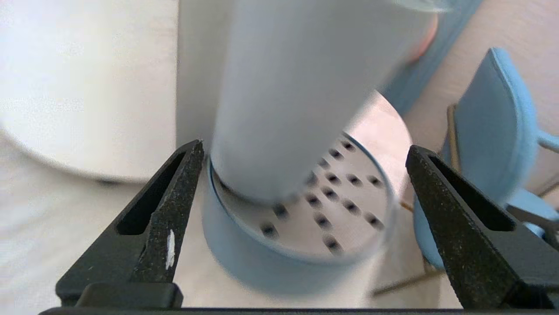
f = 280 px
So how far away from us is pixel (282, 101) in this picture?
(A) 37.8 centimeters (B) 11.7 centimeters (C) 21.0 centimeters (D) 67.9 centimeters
B
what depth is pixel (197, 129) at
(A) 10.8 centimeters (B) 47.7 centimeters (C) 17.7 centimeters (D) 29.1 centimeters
C
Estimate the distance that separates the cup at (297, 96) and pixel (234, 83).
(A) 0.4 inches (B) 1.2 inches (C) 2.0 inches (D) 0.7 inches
B
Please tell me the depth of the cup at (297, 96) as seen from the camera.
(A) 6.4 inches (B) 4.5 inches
B
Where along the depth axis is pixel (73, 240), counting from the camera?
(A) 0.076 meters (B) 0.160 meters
B
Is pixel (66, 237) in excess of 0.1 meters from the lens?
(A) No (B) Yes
B
